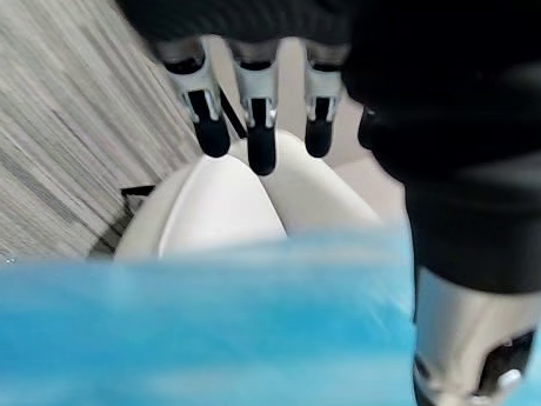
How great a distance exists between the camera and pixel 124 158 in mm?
1085

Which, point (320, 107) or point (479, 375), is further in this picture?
point (320, 107)

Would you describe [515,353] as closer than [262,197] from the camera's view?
Yes

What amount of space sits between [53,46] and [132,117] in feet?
0.878

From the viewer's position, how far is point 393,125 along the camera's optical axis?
55mm

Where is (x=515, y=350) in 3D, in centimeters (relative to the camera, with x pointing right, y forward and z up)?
(4.6, 6.2, -2.7)

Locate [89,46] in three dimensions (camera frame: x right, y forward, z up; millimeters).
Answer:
(-511, 1098, 443)

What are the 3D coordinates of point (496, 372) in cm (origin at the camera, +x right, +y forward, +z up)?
(4.4, 6.5, -3.3)

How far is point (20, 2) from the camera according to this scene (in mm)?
913

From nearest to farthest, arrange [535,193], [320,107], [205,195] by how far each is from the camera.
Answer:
[535,193]
[320,107]
[205,195]

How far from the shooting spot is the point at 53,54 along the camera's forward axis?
0.961m

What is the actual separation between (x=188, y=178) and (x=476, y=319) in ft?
2.395

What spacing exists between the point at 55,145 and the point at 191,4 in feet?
3.127

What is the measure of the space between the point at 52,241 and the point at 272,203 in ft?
1.650

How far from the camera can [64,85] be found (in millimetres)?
964

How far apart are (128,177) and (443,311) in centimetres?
111.8

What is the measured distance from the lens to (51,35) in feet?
3.186

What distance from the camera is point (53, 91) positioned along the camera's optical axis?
0.925 metres

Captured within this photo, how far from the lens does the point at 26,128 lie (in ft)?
2.707

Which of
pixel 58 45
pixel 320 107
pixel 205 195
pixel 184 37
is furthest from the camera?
pixel 58 45

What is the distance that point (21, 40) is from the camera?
0.886 metres

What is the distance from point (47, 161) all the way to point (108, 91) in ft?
1.178

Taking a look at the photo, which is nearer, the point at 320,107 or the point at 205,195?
the point at 320,107
